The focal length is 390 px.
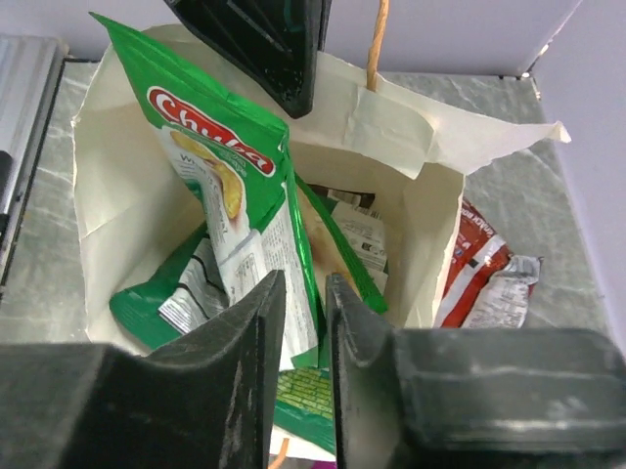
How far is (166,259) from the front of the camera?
0.31 metres

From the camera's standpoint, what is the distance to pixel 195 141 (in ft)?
0.71

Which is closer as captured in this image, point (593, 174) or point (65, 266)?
point (65, 266)

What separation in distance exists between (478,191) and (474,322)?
0.20 metres

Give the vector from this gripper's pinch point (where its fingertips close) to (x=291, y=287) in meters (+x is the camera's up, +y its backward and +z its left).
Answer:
(-0.011, -0.039, 0.011)

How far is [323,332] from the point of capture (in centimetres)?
17.3

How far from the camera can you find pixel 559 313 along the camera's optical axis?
0.47 metres

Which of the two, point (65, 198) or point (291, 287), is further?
point (65, 198)

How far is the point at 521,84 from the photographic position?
0.61m

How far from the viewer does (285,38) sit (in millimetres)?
168

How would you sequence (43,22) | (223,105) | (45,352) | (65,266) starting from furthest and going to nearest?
(43,22) > (65,266) > (223,105) > (45,352)

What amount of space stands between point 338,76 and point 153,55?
0.08 meters

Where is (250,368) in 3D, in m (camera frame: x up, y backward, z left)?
(-0.026, -0.074, 0.013)

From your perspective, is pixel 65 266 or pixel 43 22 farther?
pixel 43 22

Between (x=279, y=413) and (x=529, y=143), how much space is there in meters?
0.23

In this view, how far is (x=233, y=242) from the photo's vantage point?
0.856 ft

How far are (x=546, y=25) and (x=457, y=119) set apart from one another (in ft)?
1.76

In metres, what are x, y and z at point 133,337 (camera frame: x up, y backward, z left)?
(-0.068, -0.246, 0.120)

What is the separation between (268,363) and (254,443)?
23 mm

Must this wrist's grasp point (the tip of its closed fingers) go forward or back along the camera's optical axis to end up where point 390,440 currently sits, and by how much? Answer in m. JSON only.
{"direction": "back", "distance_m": 0.108}

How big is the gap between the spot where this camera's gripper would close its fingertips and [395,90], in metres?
0.09

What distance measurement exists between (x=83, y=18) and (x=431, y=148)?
0.57 meters

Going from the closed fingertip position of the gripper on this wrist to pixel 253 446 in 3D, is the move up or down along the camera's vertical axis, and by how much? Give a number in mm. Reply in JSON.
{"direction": "down", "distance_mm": 27}

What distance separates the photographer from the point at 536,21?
553 millimetres

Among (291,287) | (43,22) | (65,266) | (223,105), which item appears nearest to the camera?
(223,105)

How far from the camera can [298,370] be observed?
28.6 centimetres

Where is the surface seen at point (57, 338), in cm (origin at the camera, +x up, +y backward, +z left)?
(-11.4, -40.6, 28.1)
